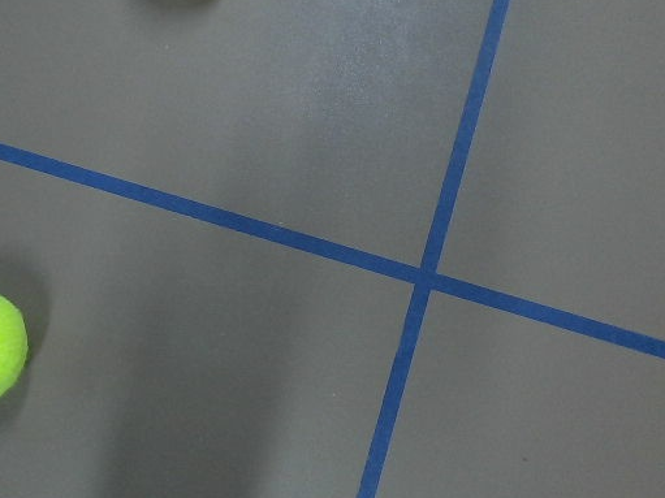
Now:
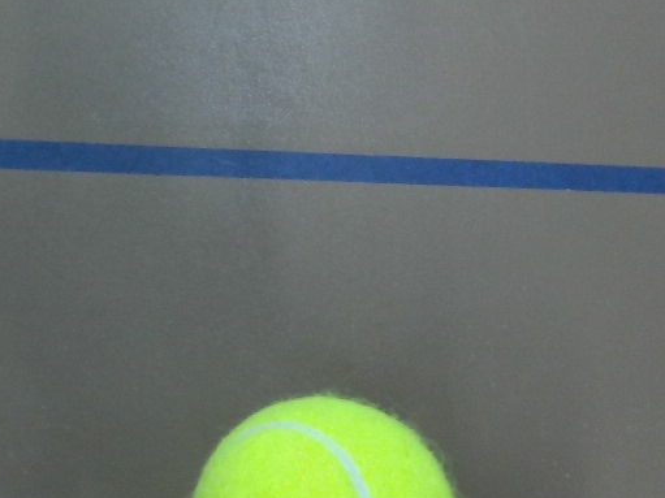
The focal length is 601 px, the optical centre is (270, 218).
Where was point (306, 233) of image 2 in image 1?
[16, 194]
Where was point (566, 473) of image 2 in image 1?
[102, 352]
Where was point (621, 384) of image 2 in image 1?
[151, 318]
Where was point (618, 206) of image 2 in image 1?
[195, 225]
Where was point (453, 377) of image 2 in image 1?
[63, 288]
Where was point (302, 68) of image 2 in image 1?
[48, 103]
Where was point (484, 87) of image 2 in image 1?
[146, 138]
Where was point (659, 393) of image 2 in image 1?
[170, 330]
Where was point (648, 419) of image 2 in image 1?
[158, 340]
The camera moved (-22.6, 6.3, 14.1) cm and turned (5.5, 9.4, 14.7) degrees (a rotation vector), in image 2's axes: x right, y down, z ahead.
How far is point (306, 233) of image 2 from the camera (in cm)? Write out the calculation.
Same point in image 1: (16, 194)
Lens distortion: small
Without the rotation = (16, 194) rotated by (-5.5, -9.4, -14.7) degrees = (-101, 337)
Shift in x = -101 - 306 = -407 px
Pixels from centre = -101 - 270 = -371 px
Depth = (focal length · move right - pixels from centre · move ahead) / shift = (601 · (-22.6) - (-371) · 14.1) / (-407) = (-13582.6 - (-5231.1)) / (-407) = -8351.5 / (-407) = 20.5 cm
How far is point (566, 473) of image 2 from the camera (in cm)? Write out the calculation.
Same point in image 1: (102, 352)
Lens distortion: small
Without the rotation = (102, 352) rotated by (-5.5, -9.4, -14.7) degrees = (36, 479)
Shift in x = 36 - 566 = -530 px
Pixels from centre = 36 - 270 = -234 px
Depth = (focal length · move right - pixels from centre · move ahead) / shift = (601 · (-22.6) - (-234) · 14.1) / (-530) = (-13582.6 - (-3299.4)) / (-530) = -10283.2 / (-530) = 19.4 cm
